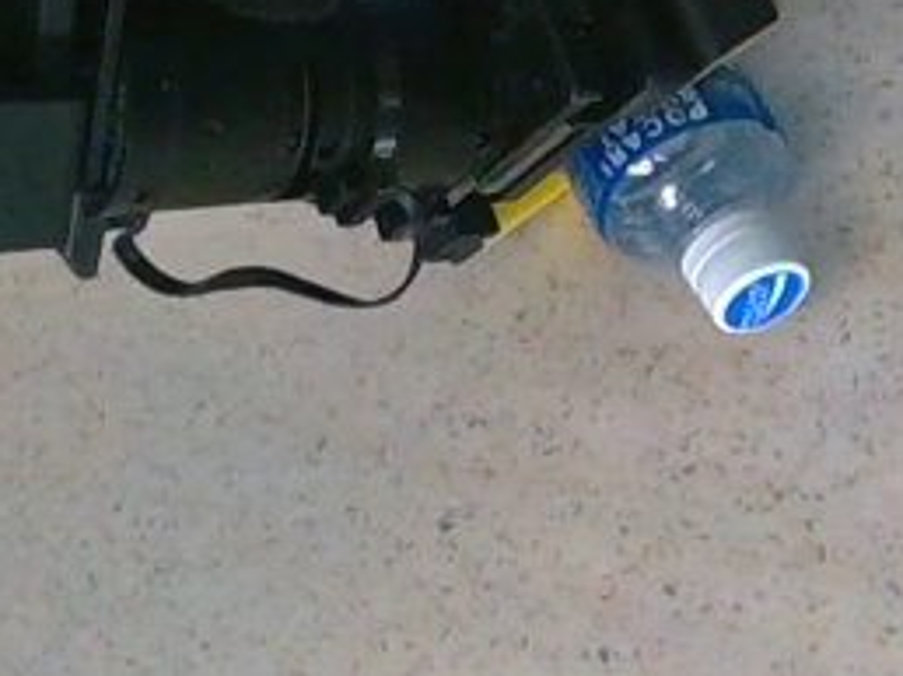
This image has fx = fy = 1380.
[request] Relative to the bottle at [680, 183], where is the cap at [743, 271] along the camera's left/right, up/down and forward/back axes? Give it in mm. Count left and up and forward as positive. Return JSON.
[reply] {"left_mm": -15, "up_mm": -24, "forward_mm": -13}
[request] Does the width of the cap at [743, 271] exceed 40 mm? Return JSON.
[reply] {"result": false}
